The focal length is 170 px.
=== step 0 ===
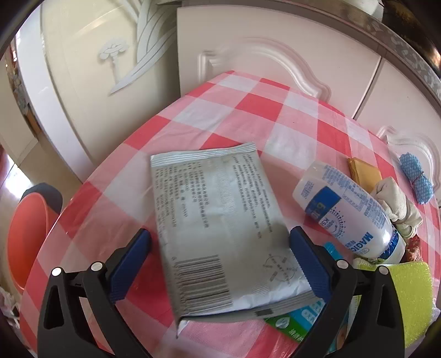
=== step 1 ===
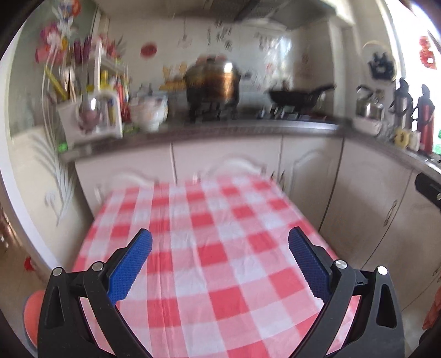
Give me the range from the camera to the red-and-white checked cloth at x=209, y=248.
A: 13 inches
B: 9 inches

A

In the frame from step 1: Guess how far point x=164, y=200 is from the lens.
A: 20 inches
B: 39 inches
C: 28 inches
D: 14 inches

A

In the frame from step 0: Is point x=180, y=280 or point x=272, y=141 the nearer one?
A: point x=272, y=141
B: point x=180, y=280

B

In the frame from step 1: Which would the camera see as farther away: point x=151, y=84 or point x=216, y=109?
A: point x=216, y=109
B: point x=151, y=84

B

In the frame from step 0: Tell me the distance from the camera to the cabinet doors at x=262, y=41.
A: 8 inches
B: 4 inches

A

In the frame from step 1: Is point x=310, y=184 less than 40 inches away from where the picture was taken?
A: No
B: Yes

B

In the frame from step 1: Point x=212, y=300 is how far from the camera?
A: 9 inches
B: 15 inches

A

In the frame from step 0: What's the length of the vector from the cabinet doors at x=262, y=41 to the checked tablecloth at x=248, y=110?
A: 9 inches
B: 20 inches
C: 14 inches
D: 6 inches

D

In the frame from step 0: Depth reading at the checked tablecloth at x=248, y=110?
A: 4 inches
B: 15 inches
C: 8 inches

C

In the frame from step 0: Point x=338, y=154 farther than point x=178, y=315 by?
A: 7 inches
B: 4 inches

B

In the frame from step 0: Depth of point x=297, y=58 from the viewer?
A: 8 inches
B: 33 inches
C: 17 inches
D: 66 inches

A

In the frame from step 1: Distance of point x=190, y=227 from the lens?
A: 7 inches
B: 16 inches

B

